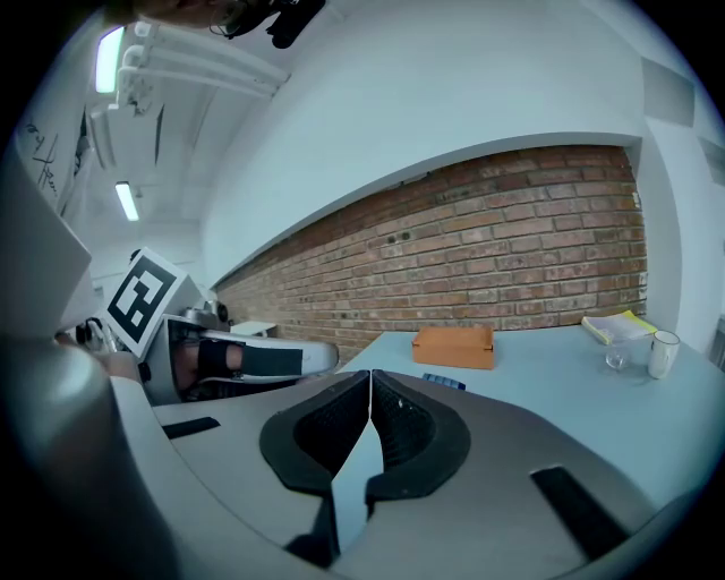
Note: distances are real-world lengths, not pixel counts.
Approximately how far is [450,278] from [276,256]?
1259 mm

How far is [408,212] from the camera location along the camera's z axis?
676 millimetres

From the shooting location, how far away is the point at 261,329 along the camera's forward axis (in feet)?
4.662

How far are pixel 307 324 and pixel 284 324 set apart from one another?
0.352 m

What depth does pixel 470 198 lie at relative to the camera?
53.7 cm

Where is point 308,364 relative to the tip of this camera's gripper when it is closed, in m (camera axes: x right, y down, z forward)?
(-0.036, 0.001, 0.007)

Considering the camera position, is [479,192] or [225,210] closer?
[479,192]

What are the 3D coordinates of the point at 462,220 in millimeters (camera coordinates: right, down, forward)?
(357, -260, 571)

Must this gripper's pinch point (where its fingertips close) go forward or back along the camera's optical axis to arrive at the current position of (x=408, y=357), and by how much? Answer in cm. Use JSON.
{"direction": "forward", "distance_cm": 45.8}

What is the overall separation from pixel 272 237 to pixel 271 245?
187mm

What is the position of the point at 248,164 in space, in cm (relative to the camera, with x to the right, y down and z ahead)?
(-104.8, -109.6, 112.4)

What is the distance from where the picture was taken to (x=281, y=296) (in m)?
1.339

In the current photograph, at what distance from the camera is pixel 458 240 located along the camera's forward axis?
59.7cm

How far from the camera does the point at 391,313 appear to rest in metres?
0.813

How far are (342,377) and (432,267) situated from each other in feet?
2.149

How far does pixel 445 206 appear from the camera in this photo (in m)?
0.594

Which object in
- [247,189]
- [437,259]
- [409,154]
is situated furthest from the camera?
[247,189]

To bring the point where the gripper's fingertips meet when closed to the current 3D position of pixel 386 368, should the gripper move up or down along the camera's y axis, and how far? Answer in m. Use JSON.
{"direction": "down", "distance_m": 0.204}

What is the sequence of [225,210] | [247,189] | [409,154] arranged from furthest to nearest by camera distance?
[225,210] > [247,189] > [409,154]

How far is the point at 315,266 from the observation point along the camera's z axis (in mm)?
1042

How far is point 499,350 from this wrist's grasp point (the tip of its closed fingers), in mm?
564

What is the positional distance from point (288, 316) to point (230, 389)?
137.3 centimetres

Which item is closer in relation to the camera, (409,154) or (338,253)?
(409,154)

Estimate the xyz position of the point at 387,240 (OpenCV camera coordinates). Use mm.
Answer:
(91, -220, 752)

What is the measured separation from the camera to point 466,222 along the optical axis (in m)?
0.568

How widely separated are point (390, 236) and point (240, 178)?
162.4 cm

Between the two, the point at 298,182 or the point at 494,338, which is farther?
the point at 298,182
